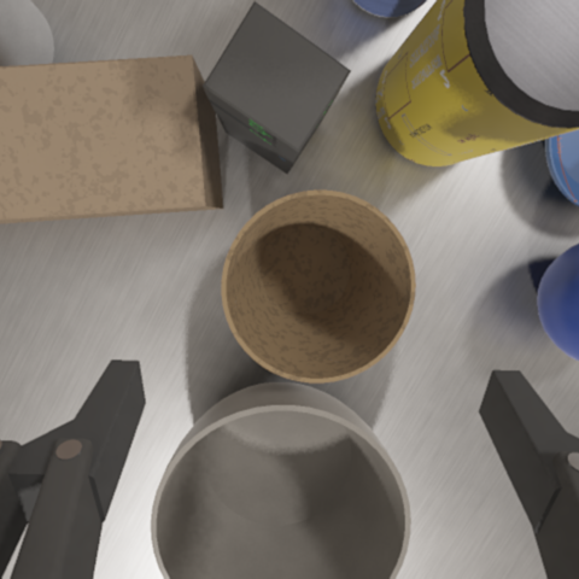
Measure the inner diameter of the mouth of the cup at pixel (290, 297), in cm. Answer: 7
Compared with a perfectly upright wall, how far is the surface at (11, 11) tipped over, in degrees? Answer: 2
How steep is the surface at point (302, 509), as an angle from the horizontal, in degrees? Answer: 0
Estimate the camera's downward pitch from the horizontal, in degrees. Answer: 81
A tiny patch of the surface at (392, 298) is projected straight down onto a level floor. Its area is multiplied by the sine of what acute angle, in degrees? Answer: 9
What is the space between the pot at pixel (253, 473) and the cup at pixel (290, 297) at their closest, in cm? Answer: 1
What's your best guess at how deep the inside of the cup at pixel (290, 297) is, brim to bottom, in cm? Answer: 7
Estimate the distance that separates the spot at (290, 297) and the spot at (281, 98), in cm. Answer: 12
